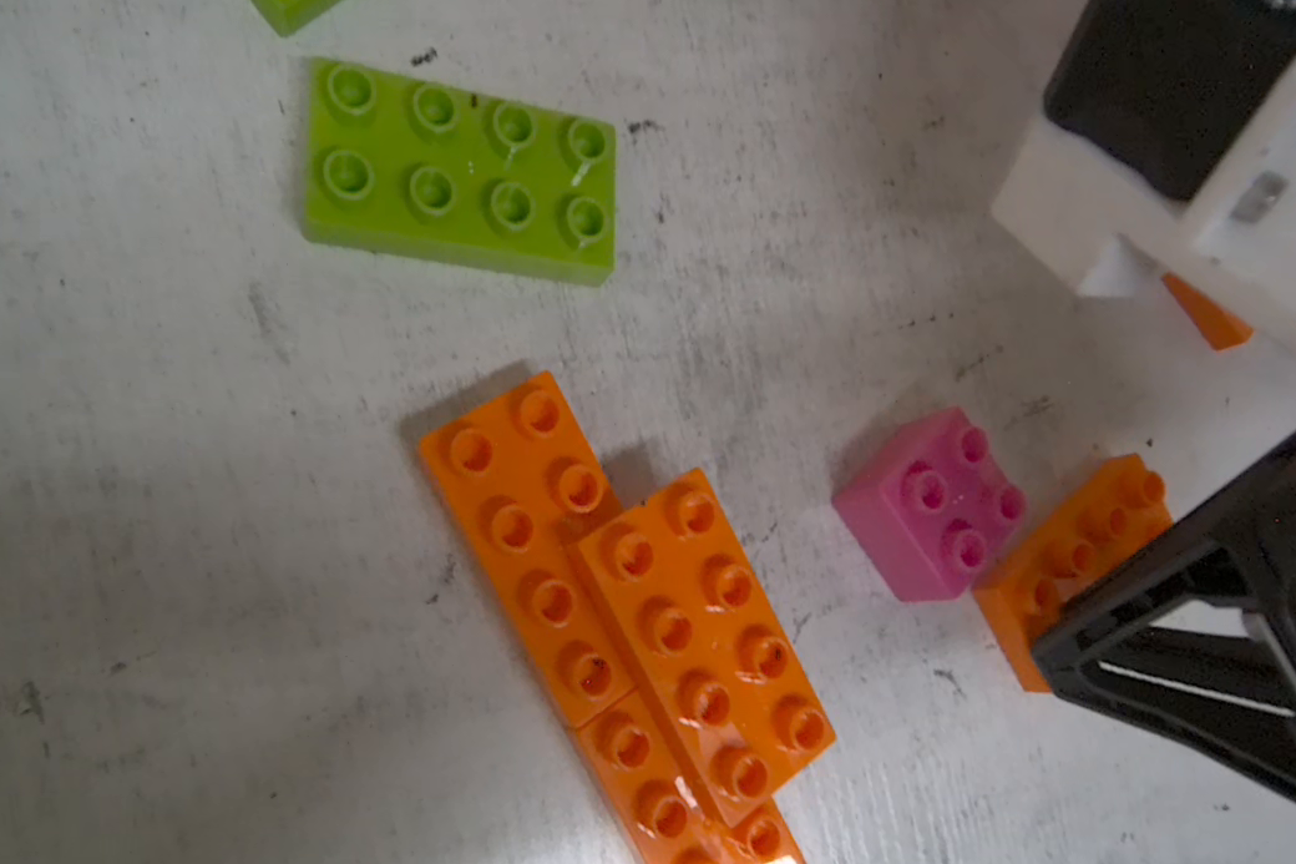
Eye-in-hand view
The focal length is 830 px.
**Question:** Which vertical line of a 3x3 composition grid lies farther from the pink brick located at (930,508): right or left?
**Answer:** left

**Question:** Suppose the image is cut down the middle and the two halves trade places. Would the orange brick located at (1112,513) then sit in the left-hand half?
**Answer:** yes

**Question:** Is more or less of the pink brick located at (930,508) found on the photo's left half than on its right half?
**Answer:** less

